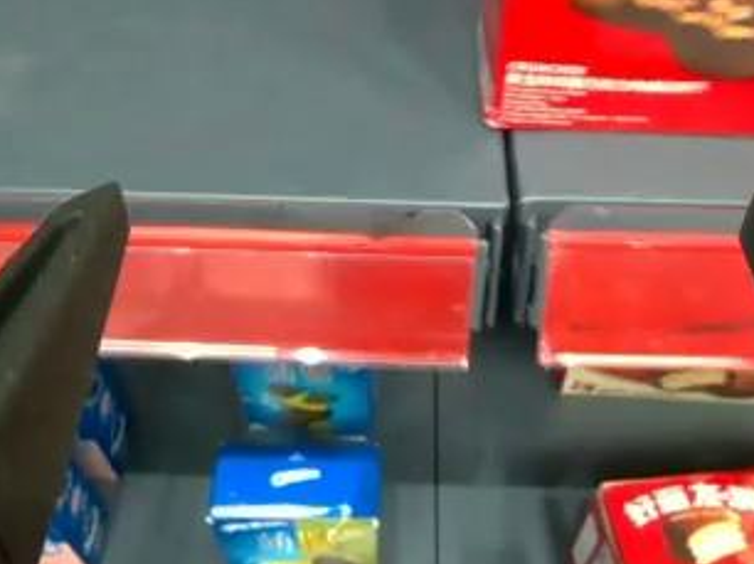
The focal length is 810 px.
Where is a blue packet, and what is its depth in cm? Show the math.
Pixel: (296, 496)
Opposite edges: (208, 517), (378, 517)
Size in pixels = 378 - 208 = 170 px
Real size ~ 10.0 cm
Distance = focal length * real size / size in pixels = 810 * 10.0 / 170 = 47.6 cm
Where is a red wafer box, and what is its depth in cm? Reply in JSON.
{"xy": [713, 547], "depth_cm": 47.2}
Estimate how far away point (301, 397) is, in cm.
58.2
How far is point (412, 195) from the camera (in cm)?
23.6
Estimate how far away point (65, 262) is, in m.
0.102
